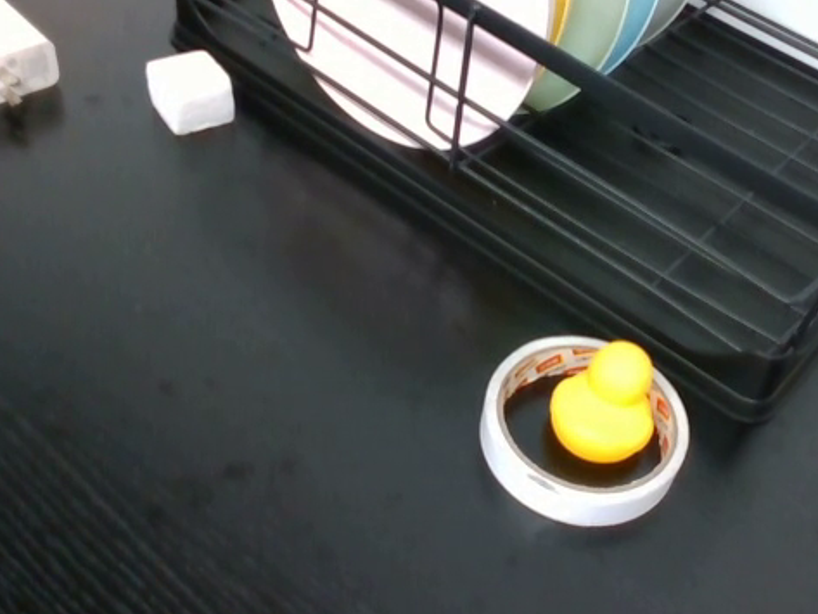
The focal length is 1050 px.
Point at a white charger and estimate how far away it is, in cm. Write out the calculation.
Location: (16, 57)
Edges: (17, 11), (17, 104)
Size in the image = 104 - 11 = 93 px
Physical size ≈ 5.2 cm
Distance = focal length · physical size / size in the image = 1050 · 5.2 / 93 = 58.7 cm
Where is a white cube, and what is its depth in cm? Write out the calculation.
Location: (189, 83)
Edges: (153, 101), (230, 82)
Size in the image = √((230 - 153)² + (101 - 82)²) = 79 px
Physical size ≈ 4.2 cm
Distance = focal length · physical size / size in the image = 1050 · 4.2 / 79 = 55.8 cm
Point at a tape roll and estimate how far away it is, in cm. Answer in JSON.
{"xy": [573, 504], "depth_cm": 43.5}
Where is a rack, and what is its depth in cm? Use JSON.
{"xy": [761, 172], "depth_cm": 41.8}
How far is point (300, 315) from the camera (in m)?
0.49
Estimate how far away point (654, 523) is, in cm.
45.1
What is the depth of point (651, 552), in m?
0.44
